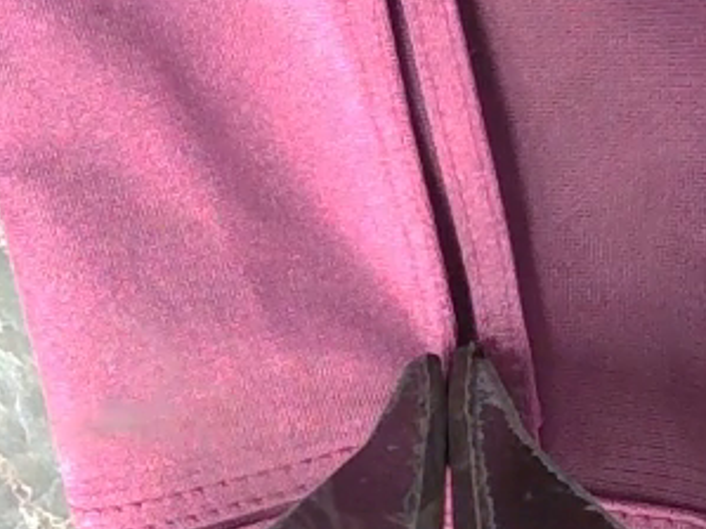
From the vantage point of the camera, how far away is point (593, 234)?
0.476 feet

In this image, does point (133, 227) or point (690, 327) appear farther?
point (133, 227)

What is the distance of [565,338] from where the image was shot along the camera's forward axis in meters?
0.15

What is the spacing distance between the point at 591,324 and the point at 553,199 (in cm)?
1.9

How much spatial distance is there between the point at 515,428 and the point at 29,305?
10.2 cm

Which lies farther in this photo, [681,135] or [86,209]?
[86,209]

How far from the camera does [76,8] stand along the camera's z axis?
16.8 centimetres

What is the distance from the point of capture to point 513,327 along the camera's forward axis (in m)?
0.15

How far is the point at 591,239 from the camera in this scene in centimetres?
14.5

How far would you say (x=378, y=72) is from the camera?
0.496ft

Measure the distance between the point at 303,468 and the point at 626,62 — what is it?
0.09 metres

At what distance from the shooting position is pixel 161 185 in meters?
0.17

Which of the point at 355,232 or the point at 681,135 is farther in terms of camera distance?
the point at 355,232

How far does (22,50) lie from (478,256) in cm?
8.2

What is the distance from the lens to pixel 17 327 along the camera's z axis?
0.19 m

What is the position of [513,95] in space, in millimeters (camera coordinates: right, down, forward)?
(23, -24, 144)

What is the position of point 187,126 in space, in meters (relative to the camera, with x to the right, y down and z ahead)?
(-0.026, -0.022, 0.167)

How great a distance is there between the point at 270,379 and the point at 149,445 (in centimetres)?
2.6

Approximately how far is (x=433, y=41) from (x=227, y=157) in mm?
40

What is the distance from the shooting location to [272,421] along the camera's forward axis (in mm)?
173

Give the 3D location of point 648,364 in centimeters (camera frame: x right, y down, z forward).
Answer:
(4.4, 1.5, 14.6)
